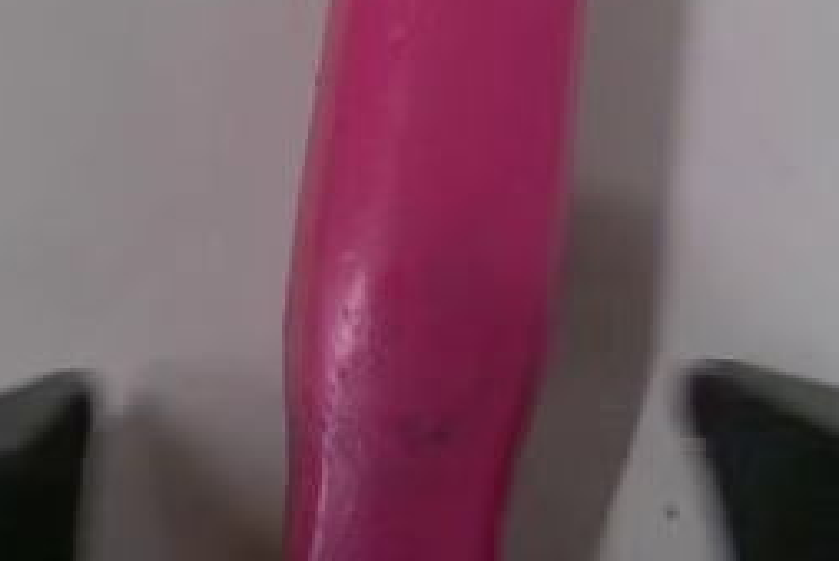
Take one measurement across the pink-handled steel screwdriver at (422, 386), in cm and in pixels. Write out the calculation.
True span ≈ 1.7 cm
Endpoints: (287, 372), (528, 397)
Apparent span = √((528 − 287)² + (397 − 372)²) = 242 px
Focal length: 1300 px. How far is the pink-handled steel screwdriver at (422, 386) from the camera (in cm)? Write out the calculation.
Distance = focal length × true span / apparent span = 1300 × 1.7 / 242 = 9.1 cm
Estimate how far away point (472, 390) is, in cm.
9.0
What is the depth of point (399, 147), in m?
0.094
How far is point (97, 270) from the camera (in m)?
0.108
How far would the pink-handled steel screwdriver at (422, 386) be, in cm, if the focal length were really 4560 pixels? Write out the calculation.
Distance = focal length × true span / apparent span = 4560 × 1.7 / 242 = 32.0 cm
